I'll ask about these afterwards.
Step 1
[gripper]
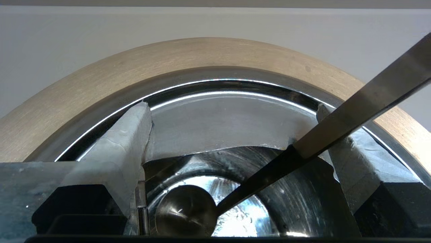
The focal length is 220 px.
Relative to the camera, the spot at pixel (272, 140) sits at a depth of 12.3 cm.
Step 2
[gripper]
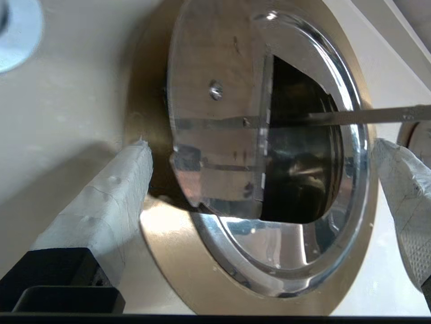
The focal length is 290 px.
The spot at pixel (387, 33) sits 35.4 cm from the camera.
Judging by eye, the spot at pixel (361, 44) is 32.4 cm from the camera.
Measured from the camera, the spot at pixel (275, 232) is 22.0 cm away.
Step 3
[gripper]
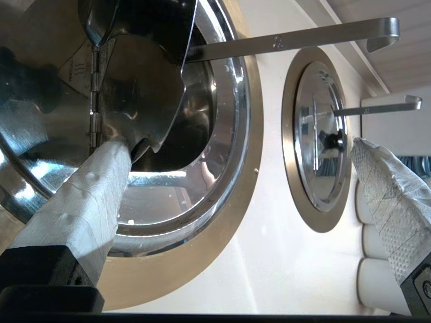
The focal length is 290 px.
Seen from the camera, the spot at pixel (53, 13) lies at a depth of 15.9 cm.
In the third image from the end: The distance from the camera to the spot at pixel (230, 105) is 12.5 cm.
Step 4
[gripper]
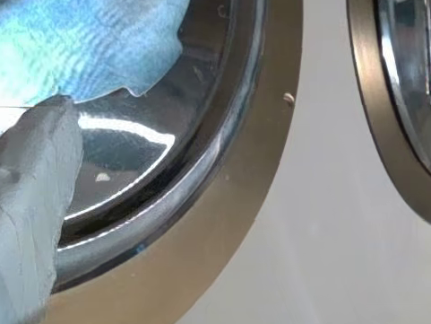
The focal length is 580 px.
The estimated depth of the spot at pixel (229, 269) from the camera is 24.4 cm.
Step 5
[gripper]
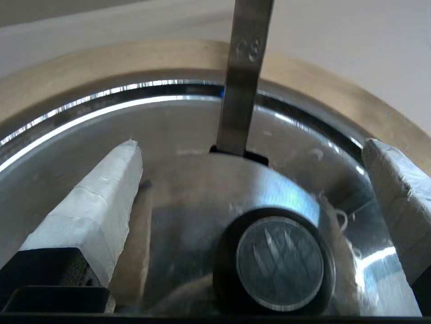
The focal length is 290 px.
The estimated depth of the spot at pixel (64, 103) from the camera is 13.7 cm.
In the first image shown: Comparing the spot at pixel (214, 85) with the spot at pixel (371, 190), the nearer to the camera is the spot at pixel (371, 190).
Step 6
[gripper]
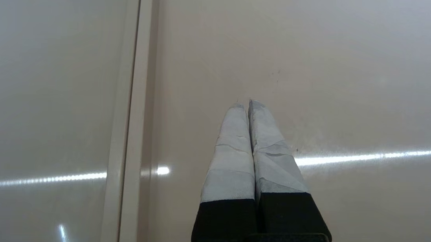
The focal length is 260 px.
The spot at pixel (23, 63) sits 30.4 cm from the camera.
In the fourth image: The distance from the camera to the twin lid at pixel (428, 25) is 40.4 cm.
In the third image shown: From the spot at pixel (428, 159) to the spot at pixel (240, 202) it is 58.8 cm.
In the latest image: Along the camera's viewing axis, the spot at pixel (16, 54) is 30.9 cm out.
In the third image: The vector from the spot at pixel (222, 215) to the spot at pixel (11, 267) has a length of 20.2 cm.
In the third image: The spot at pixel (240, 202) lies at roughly 28.6 cm from the camera.
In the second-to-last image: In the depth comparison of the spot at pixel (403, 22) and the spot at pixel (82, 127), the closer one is the spot at pixel (82, 127).
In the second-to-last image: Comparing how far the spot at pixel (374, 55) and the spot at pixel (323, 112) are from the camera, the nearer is the spot at pixel (323, 112).
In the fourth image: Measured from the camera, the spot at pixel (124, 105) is 20.6 cm away.
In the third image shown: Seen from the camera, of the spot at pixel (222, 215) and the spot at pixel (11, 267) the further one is the spot at pixel (222, 215).
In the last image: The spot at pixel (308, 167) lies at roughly 24.3 cm from the camera.
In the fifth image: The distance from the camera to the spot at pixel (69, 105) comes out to 13.7 cm.
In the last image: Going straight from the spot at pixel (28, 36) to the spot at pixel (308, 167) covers 36.2 cm.
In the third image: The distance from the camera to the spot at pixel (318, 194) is 45.6 cm.
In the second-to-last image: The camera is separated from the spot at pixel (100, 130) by 14.4 cm.
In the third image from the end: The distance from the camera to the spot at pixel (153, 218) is 20.7 cm.
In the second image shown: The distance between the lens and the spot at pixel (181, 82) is 13.0 cm.
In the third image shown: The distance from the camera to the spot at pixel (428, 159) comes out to 65.0 cm.
